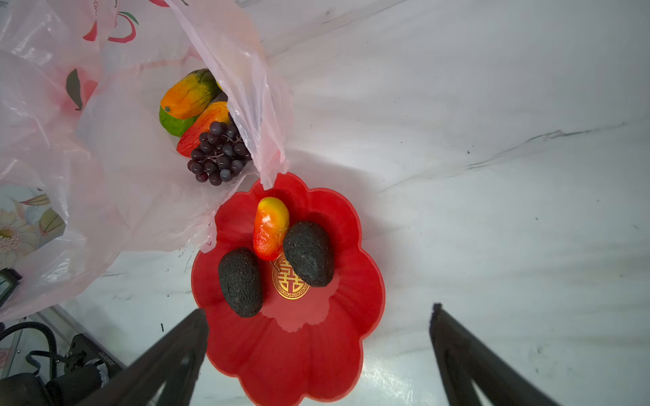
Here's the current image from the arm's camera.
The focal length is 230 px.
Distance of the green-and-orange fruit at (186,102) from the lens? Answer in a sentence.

The camera sees the green-and-orange fruit at (186,102) at a depth of 32.0 centimetres.

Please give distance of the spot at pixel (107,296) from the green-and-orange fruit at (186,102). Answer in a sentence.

The 3D distance between the spot at pixel (107,296) and the green-and-orange fruit at (186,102) comes to 39.7 centimetres.

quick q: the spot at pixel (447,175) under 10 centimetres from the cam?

No

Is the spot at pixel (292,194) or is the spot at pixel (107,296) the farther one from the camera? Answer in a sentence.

Of the spot at pixel (292,194) and the spot at pixel (107,296), the one with the larger depth is the spot at pixel (107,296).

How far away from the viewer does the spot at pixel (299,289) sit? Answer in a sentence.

Seen from the camera, the spot at pixel (299,289) lies at a depth of 31.0 centimetres.

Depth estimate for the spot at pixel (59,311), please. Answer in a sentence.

As far as I can tell, the spot at pixel (59,311) is 48.2 centimetres from the camera.

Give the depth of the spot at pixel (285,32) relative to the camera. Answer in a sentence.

Seen from the camera, the spot at pixel (285,32) lies at a depth of 38.4 centimetres.

